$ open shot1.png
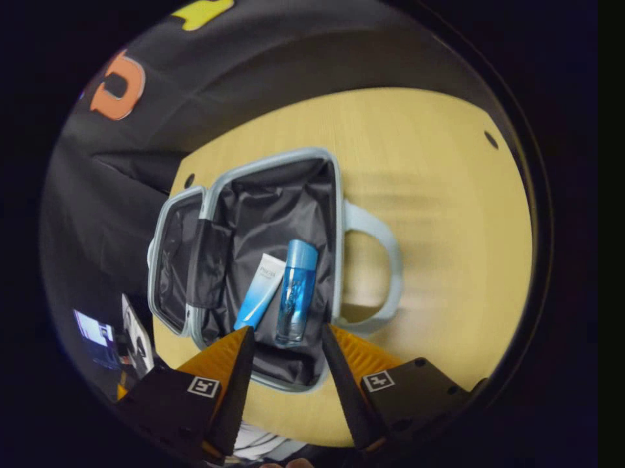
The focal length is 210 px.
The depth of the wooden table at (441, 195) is 276 millimetres.
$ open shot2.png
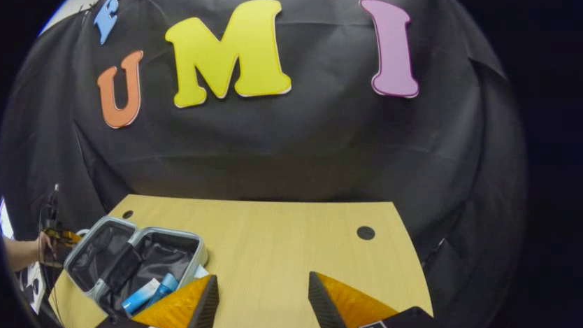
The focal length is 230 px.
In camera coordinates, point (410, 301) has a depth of 370 millimetres.
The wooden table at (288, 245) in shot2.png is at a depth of 554 millimetres.
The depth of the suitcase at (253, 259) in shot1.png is 302 millimetres.
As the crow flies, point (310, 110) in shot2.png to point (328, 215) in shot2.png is 345 millimetres.
